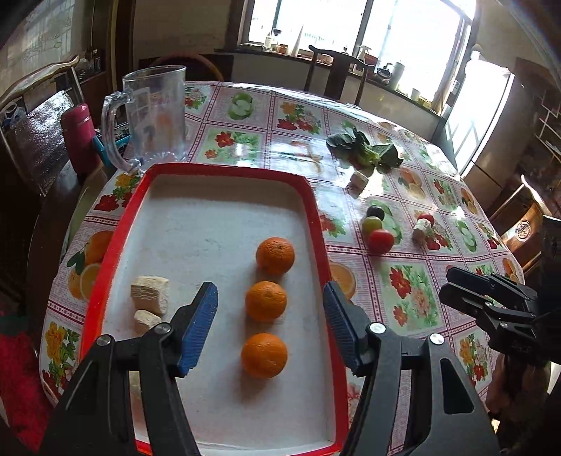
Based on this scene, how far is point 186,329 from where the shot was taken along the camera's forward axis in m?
0.07

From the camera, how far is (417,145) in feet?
1.57

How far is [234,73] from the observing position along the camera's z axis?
1259mm

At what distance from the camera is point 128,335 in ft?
0.46

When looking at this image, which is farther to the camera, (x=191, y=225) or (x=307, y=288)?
(x=191, y=225)

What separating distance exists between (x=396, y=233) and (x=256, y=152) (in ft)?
0.84

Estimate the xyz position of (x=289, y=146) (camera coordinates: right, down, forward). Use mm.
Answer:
(36, -150, 365)

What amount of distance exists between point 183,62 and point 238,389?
5.959 feet

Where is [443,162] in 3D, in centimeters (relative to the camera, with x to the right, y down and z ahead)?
(52.3, -20.3, 47.2)

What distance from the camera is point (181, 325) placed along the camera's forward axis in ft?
0.25

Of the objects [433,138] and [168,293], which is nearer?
[168,293]

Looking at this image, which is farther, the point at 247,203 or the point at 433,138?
the point at 433,138

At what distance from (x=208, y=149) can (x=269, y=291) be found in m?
0.26

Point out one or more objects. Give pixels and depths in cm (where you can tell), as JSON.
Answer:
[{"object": "clear jug", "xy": [154, 116]}, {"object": "red tray", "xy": [317, 225], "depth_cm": 22.9}]

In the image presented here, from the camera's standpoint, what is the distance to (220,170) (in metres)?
0.26

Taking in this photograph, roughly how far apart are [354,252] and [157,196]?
0.25m

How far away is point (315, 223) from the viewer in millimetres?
234

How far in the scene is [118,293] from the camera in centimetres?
16.1
